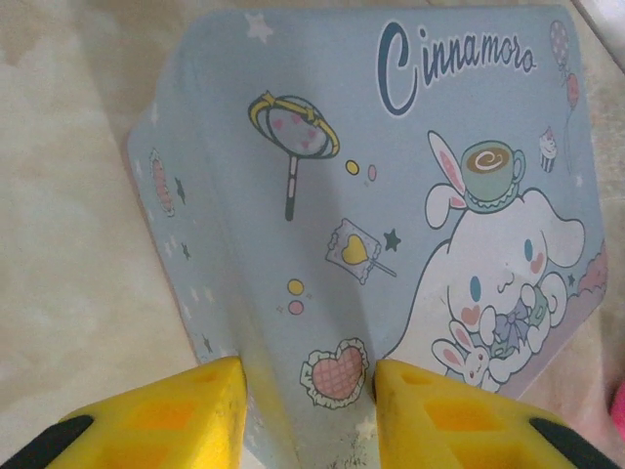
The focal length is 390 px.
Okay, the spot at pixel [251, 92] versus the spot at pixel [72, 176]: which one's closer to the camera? spot at pixel [251, 92]
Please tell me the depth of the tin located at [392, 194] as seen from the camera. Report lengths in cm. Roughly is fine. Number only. 10
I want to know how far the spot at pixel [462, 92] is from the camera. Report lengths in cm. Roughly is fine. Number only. 11
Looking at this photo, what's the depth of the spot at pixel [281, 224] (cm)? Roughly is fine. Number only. 8
